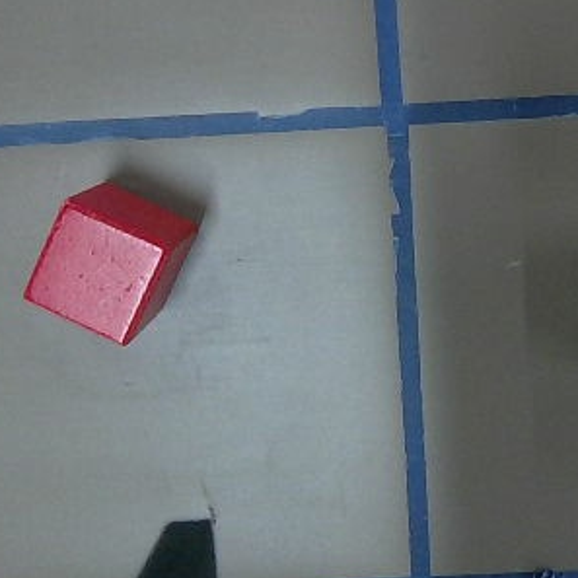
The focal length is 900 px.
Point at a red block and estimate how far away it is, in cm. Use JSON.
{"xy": [117, 248], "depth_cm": 37.5}
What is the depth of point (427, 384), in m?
0.438
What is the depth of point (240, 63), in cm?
41.2
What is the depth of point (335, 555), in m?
0.454
